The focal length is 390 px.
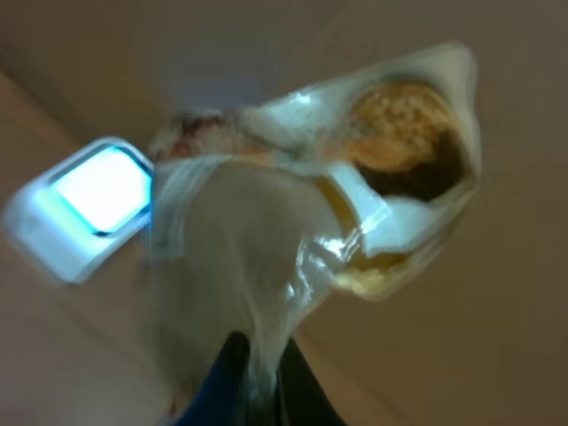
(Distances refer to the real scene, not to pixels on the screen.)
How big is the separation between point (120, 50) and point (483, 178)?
1.169ft

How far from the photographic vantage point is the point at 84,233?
32.6cm

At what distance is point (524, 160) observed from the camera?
29.5 cm

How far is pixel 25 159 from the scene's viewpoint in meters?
0.389

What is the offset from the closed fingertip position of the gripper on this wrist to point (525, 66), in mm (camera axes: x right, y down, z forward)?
(166, -133, 167)

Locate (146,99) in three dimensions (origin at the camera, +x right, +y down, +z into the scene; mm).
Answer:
(-144, -118, 396)

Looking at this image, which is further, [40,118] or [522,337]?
[40,118]

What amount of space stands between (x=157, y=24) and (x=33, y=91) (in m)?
0.200

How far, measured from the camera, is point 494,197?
1.051ft

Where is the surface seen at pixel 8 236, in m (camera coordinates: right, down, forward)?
(-0.255, 0.021, 0.345)

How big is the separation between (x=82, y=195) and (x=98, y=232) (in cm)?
3.6

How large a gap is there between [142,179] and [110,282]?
113 millimetres

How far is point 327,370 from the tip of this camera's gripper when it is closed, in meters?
0.453

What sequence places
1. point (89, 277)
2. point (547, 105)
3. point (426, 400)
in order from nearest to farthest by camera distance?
point (547, 105)
point (89, 277)
point (426, 400)

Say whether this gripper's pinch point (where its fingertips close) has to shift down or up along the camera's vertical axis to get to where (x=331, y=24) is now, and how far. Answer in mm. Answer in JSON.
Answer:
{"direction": "up", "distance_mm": 178}

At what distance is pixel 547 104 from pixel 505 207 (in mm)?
88

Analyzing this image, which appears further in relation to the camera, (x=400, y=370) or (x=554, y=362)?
(x=400, y=370)

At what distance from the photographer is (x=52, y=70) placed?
42.5 cm

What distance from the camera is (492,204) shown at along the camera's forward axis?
324mm

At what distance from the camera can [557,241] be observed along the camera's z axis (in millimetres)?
322

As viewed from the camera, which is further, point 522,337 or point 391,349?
point 391,349

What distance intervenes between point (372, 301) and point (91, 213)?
0.999 feet

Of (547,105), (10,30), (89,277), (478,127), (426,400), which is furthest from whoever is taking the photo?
(426,400)

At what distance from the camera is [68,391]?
318 mm

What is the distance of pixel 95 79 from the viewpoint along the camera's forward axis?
40.7 cm

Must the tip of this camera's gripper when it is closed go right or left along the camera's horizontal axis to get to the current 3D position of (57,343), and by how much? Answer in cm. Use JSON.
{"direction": "left", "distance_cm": 19.6}

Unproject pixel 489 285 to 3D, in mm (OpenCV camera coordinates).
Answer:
(196, 69, 370)
